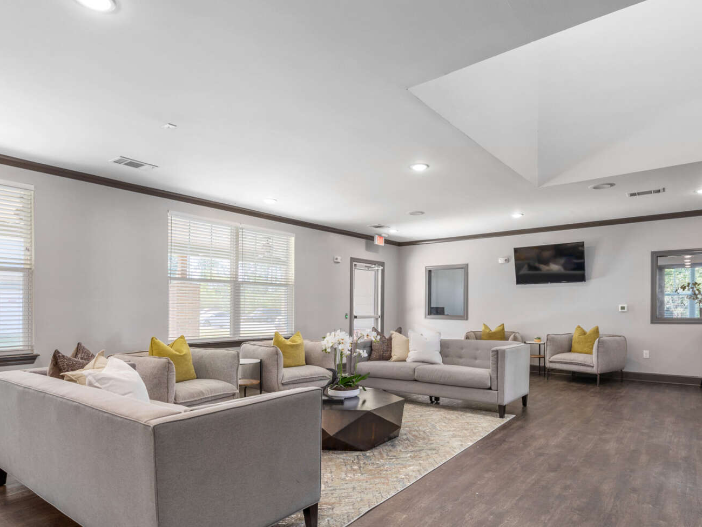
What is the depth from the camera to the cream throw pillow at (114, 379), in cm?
243.5
